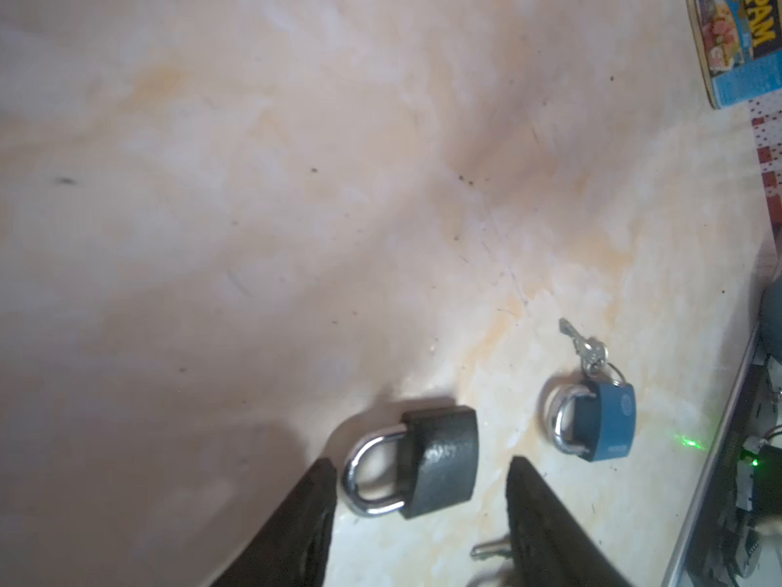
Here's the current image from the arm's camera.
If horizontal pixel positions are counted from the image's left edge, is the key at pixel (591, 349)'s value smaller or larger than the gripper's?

Larger

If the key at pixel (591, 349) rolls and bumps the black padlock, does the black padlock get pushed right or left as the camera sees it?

Left

